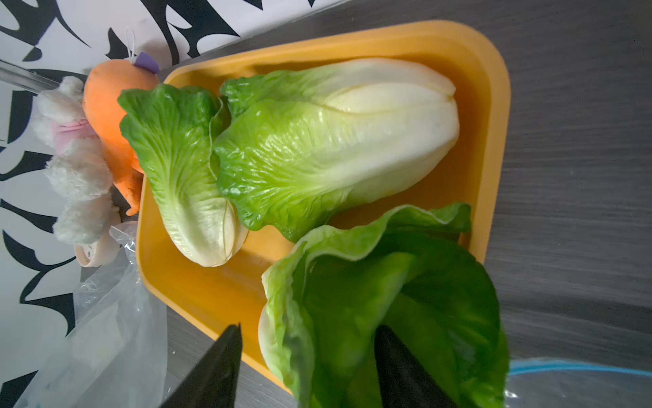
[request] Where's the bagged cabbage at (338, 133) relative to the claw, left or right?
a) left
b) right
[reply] b
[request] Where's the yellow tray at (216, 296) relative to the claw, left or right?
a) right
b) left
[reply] b
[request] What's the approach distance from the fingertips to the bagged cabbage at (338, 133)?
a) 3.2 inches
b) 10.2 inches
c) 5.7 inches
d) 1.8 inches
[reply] a
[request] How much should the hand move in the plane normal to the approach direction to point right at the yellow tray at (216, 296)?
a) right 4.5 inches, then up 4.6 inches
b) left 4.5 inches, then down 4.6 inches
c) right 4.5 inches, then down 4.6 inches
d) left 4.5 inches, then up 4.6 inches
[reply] b
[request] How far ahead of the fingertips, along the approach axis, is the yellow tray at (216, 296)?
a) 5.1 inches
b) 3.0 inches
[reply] a
